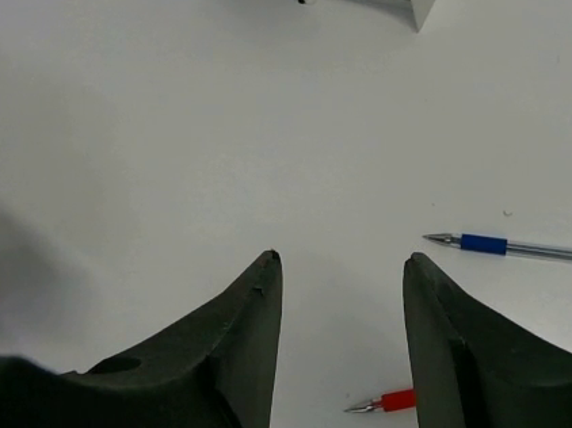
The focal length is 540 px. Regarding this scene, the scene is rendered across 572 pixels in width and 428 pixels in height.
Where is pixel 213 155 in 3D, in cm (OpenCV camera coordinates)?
(-5.7, -4.8, 43.8)

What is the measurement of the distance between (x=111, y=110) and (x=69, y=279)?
0.498ft

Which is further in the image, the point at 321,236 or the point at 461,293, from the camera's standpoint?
the point at 321,236

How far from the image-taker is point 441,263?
1.131 feet

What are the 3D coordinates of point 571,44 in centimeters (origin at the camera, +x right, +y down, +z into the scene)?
(20.4, -12.2, 35.5)

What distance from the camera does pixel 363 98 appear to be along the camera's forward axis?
1.325 feet

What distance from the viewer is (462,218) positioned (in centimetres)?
34.8

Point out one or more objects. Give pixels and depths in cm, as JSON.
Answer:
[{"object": "blue pen", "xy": [540, 251], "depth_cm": 32.2}]

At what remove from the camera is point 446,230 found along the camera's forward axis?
350 mm

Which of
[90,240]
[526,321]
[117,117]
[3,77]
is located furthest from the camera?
[3,77]

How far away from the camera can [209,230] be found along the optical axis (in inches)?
16.44

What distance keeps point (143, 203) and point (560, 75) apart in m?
0.335

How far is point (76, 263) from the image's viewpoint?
454 millimetres

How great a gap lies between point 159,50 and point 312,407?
337mm

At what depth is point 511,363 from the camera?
70 mm

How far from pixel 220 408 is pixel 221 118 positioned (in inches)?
15.22

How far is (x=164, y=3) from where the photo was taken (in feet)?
1.684

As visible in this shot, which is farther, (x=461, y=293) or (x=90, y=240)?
(x=90, y=240)
